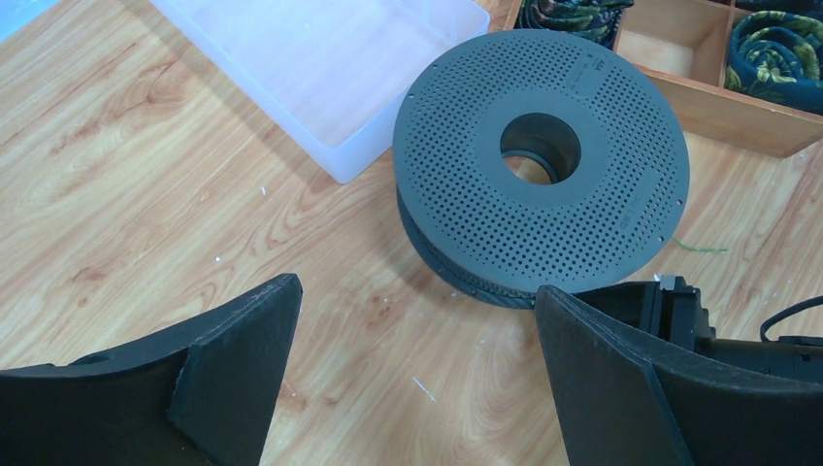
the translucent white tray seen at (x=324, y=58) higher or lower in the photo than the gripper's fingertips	higher
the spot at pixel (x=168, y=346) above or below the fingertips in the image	below
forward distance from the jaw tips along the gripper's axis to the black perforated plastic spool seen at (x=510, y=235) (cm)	8.8
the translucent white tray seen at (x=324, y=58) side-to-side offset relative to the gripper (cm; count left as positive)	9.1
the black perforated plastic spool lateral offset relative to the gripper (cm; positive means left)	-5.6
